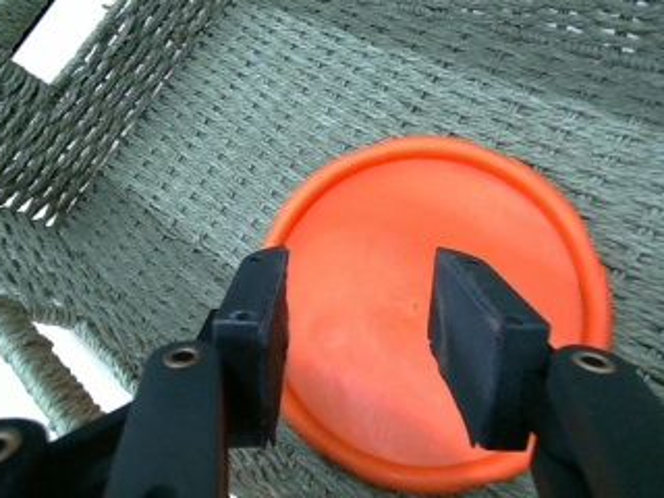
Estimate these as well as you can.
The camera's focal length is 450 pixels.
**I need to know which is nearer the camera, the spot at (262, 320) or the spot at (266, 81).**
the spot at (262, 320)

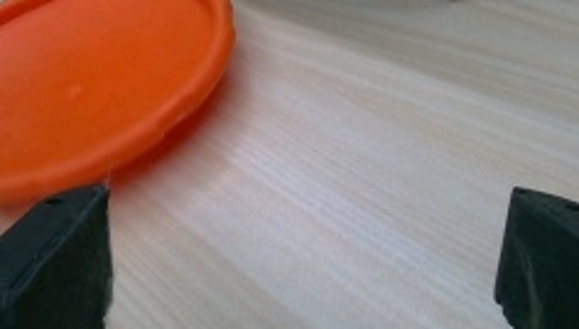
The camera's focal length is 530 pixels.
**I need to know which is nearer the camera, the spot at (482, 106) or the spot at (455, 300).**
the spot at (455, 300)

